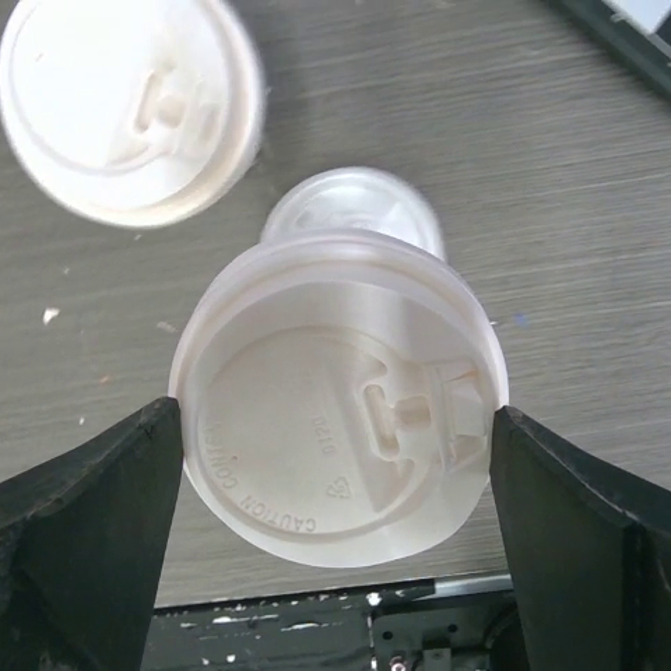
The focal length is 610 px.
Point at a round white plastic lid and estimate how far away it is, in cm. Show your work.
Pixel: (340, 371)
Edge pixels: (295, 561), (376, 234)
Size in pixels = sqrt((376 - 295)^2 + (561 - 234)^2) = 337 px
Real size: about 8.5 cm
Depth = focal length * real size / size in pixels = 610 * 8.5 / 337 = 15.4 cm
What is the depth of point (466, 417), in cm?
14.4
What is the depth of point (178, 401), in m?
0.144
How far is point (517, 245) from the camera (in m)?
0.325
